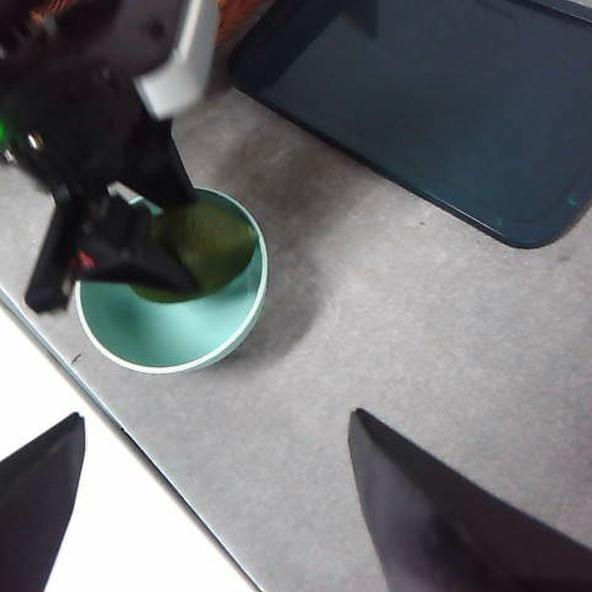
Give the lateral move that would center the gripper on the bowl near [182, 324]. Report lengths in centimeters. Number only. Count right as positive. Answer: -2.3
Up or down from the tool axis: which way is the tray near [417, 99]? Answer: up
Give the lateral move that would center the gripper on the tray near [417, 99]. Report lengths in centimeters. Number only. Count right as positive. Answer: 13.6
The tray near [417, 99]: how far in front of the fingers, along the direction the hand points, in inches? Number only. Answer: 11.7
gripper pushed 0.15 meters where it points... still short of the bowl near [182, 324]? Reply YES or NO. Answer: YES
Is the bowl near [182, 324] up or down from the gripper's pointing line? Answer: down
